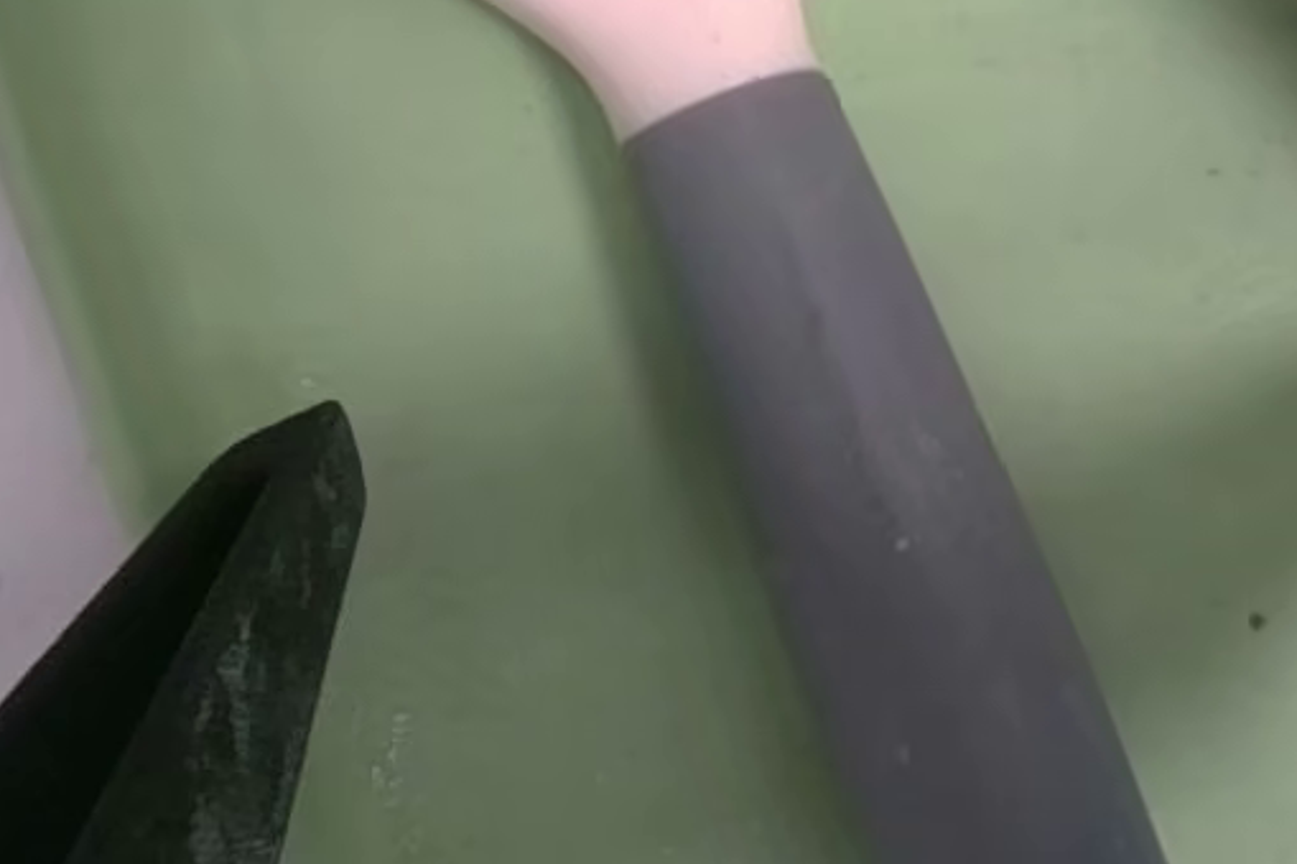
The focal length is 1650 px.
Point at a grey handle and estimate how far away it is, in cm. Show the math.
Location: (913, 592)
Edges: (788, 632), (1036, 544)
Span in pixels = sqrt((1036 - 788)^2 + (632 - 544)^2) = 263 px
Actual span: about 2.1 cm
Distance from the camera = focal length * actual span / span in pixels = 1650 * 2.1 / 263 = 13.2 cm
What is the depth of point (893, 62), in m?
0.140
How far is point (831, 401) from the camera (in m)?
0.127
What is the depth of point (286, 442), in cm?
11.3
